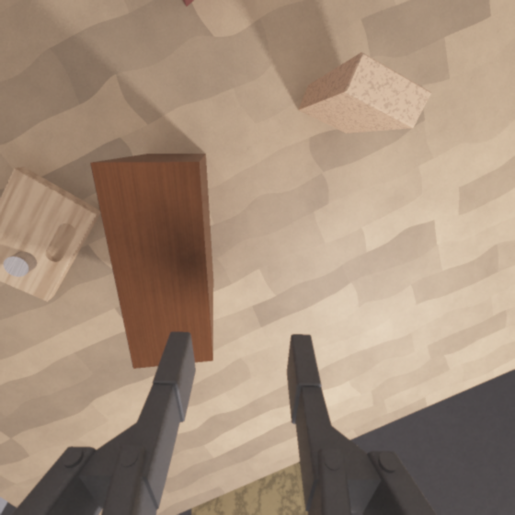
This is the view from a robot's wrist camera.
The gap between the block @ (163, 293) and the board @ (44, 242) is 4 cm.
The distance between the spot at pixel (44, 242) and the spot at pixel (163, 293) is 15 cm.
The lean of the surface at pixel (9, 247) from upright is 90°.
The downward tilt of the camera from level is 67°.
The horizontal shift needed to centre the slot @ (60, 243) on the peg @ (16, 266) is 3 cm.
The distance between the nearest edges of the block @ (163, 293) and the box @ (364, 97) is 8 cm.
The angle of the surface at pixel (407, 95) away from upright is 90°.
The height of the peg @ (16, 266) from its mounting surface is 1 cm.
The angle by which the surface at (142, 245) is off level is 0°.
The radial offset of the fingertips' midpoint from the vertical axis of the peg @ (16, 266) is 17 cm.
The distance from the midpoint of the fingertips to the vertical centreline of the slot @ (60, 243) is 14 cm.
